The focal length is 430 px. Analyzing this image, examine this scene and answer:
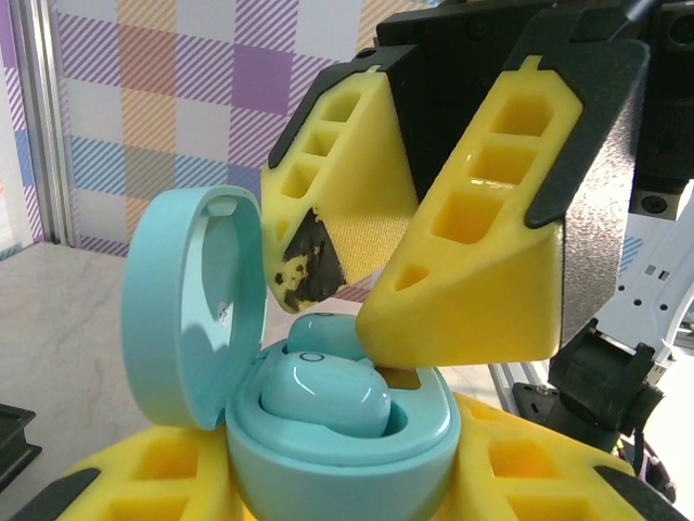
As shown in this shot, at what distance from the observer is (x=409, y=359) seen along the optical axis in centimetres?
8.1

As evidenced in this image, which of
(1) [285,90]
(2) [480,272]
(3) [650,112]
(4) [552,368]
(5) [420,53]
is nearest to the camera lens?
(2) [480,272]

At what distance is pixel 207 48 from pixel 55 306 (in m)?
0.414

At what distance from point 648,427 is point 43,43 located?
97.3 centimetres

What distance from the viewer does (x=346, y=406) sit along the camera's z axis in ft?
0.204

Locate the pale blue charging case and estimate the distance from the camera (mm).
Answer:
(336, 472), 53 mm

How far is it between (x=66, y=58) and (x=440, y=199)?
772 millimetres

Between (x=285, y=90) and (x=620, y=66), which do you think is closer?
(x=620, y=66)

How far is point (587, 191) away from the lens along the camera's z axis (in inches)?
2.64

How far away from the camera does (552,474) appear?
0.062 meters

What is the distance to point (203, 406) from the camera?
0.217ft

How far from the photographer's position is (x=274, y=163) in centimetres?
11.3

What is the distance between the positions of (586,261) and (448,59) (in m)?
0.073

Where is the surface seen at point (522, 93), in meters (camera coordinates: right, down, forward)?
(0.034, -0.032, 0.080)

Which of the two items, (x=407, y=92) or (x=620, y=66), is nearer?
(x=620, y=66)

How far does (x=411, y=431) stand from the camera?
0.061m

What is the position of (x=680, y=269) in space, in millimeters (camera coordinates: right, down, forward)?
(278, 6, 345)

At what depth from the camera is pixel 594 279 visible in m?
0.081
